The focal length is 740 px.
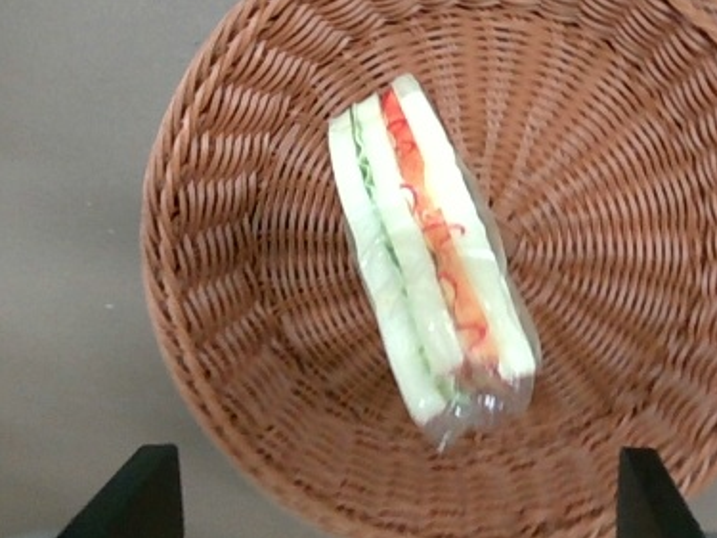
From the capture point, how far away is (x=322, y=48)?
0.335 metres

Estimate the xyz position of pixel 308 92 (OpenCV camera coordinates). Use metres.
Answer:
(-0.023, -0.083, 0.350)

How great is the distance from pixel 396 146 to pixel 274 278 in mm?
108

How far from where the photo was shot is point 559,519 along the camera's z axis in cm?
34.3

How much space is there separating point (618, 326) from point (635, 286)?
2.2 centimetres

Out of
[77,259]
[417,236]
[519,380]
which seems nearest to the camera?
[519,380]

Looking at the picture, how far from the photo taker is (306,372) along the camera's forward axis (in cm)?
38.0

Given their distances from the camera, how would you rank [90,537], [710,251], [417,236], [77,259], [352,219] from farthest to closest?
[77,259]
[710,251]
[352,219]
[417,236]
[90,537]

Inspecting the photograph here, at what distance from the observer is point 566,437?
36.6 centimetres

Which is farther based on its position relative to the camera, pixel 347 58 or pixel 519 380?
pixel 347 58

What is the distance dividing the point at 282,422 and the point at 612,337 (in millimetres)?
164

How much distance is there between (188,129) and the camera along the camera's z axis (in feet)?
1.033

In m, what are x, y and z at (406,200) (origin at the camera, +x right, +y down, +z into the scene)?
(0.019, -0.026, 0.283)

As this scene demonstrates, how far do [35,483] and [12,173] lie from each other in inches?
6.43

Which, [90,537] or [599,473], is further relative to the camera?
[599,473]

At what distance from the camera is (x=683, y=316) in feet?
1.136

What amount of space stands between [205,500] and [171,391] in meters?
0.063

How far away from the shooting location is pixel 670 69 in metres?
0.313

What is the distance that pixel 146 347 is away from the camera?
39.9 centimetres

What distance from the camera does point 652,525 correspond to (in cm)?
11.6

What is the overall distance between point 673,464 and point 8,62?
0.366 m

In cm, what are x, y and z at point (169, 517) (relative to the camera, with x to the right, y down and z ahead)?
(-3.6, 4.8, 15.3)

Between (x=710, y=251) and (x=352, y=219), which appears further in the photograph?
(x=710, y=251)
